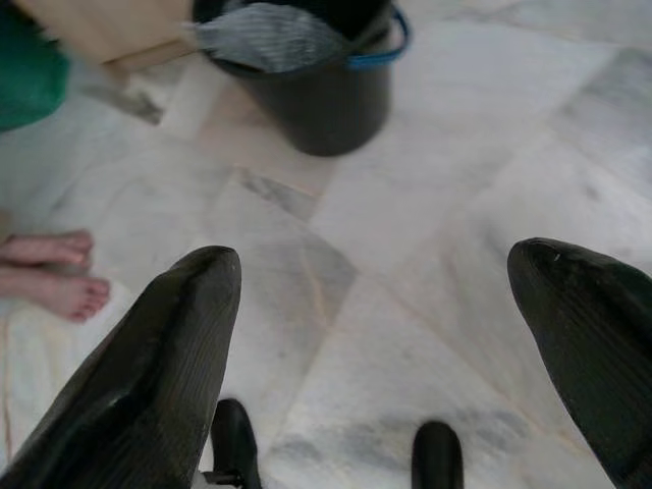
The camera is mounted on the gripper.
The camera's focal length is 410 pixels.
[INFO] depth at pixel (268, 336) (inches): 28
[INFO] camera-to-pixel (429, 400) distance (inches): 25
[INFO] pixel (287, 456) vs pixel (154, 47) farther: pixel (154, 47)
[INFO] viewer distance to pixel (408, 391) (inches): 25
